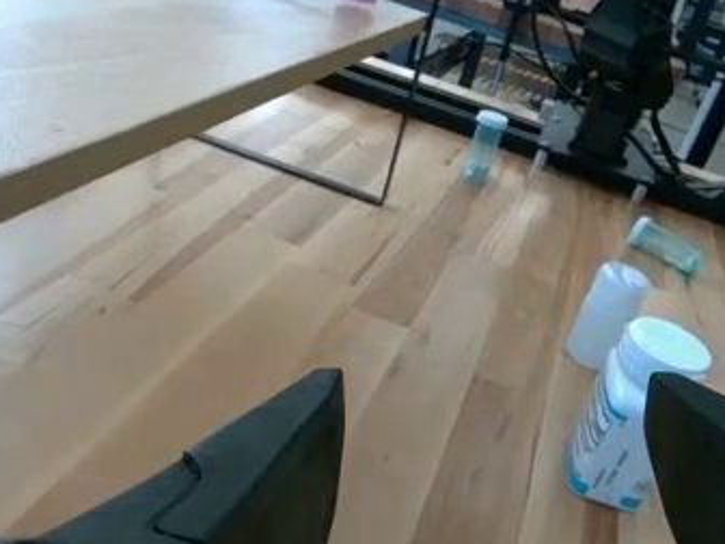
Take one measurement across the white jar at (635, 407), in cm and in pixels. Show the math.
Actual size ≈ 9.0 cm
Edge pixels: (590, 497), (677, 326)
Apparent size = √((677 - 590)² + (497 - 326)²) = 192 px
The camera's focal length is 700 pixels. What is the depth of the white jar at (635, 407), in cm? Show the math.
Depth = focal length · actual size / apparent size = 700 · 9.0 / 192 = 32.8 cm
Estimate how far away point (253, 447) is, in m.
0.08
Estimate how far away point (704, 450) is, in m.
0.09
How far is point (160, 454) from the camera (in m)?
0.29
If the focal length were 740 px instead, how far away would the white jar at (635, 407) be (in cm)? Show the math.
Depth = focal length · actual size / apparent size = 740 · 9.0 / 192 = 34.7 cm
